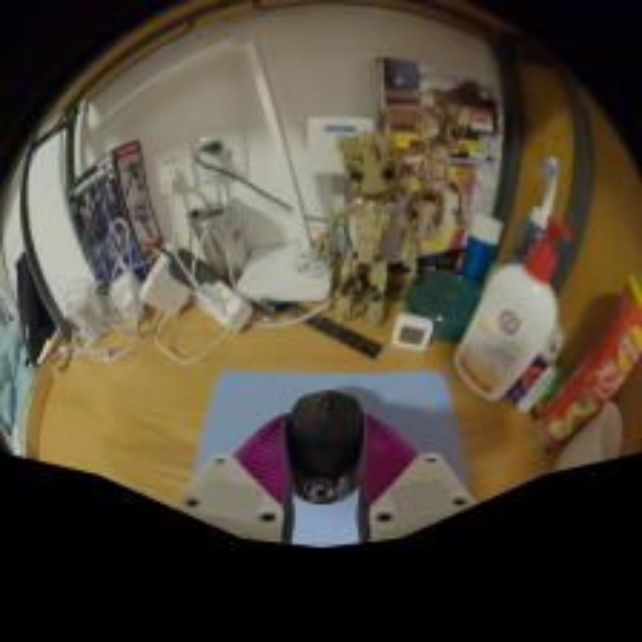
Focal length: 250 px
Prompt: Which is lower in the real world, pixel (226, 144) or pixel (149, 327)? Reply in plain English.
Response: The one that's lower is pixel (149, 327).

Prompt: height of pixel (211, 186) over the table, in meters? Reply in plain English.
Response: Relative to the table, the height of pixel (211, 186) is 0.156 metres.

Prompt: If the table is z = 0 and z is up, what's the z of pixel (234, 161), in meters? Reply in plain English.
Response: Measured up from the table, pixel (234, 161) is at 0.193 metres.

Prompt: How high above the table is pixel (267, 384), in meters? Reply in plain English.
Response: Pixel (267, 384) is 0.000 metres above the table.

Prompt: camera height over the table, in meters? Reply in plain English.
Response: The lens's height over the table is 0.234 metres.

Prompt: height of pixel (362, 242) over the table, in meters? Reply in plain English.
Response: Measured up from the table, pixel (362, 242) is at 0.092 metres.

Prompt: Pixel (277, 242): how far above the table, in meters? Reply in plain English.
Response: Pixel (277, 242) is 0.032 metres above the table.

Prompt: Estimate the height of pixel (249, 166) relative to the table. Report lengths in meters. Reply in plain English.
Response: Relative to the table, the height of pixel (249, 166) is 0.179 metres.

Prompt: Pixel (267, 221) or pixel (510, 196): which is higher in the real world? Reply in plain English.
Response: The one that's higher is pixel (510, 196).

